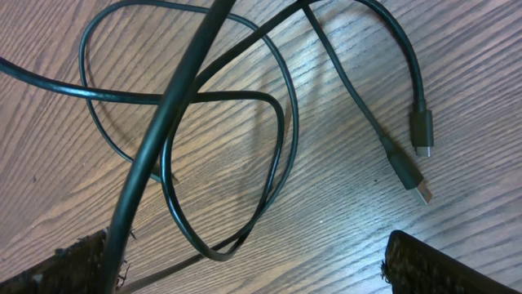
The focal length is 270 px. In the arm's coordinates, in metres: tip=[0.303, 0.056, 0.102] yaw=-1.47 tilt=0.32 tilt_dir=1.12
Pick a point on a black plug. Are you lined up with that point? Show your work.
Black plug: pixel (406, 171)
Going straight down, the gripper lands at: (300, 155)
Error right in the image ≈ 0.071 m
Error up in the image ≈ -0.002 m
Image right, in the arm's axes = (cos(yaw), sin(yaw)) = (cos(-1.47), sin(-1.47)) = (0.101, -0.995)
Image up, in the arm's axes = (-sin(yaw), cos(yaw)) = (0.995, 0.101)
Move = error right · image right + error up · image up = 0.071 · (0.101, -0.995) + (-0.002) · (0.995, 0.101) = (0.005, -0.071) m
Goal = tip + move = (0.303, 0.056) + (0.005, -0.071) = (0.308, -0.015) m
Distance to move = √(0.005² + (-0.071)²) = 0.071 m
Lined up (within 0.02 m)? 0.071 ≥ 0.02, so no
